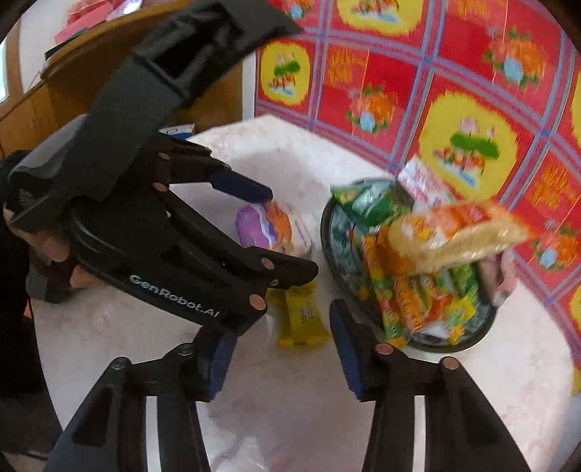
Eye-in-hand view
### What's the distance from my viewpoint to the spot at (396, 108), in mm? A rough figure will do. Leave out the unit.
220

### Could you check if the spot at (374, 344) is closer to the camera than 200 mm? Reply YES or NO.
YES.

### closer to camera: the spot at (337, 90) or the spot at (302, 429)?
spot at (302, 429)

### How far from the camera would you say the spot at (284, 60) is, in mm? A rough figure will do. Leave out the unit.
288

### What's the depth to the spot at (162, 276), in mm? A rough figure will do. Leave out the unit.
63

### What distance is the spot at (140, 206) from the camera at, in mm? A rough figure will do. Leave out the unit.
72

